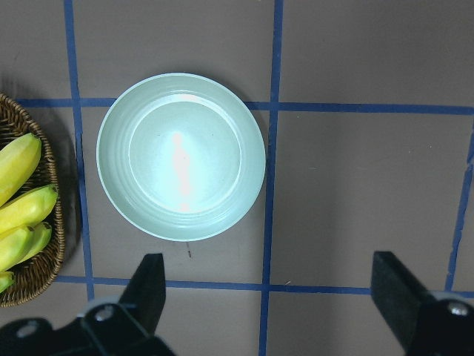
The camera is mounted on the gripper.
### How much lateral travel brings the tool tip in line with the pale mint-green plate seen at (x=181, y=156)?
To be in line with the pale mint-green plate, the fingertips should slide 9.2 centimetres left.

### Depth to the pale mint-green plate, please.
From the viewpoint of this photo, the pale mint-green plate is 42.1 centimetres away.

